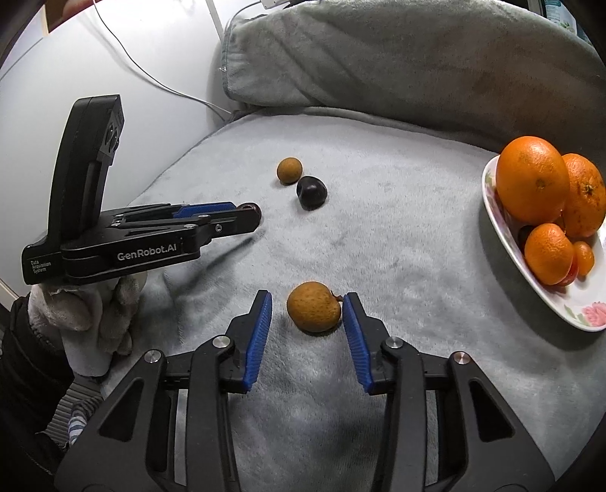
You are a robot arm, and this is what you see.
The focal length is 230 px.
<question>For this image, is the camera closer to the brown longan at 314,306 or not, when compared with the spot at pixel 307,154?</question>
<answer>yes</answer>
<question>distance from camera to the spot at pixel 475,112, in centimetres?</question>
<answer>17.5 centimetres</answer>
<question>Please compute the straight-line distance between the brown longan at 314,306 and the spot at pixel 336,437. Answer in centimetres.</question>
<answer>7.2 centimetres</answer>
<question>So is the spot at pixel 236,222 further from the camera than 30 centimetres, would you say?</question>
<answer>no</answer>
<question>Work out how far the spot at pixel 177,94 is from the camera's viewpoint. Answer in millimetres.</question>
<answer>312 millimetres</answer>
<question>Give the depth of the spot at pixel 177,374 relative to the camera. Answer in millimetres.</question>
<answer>62 millimetres</answer>
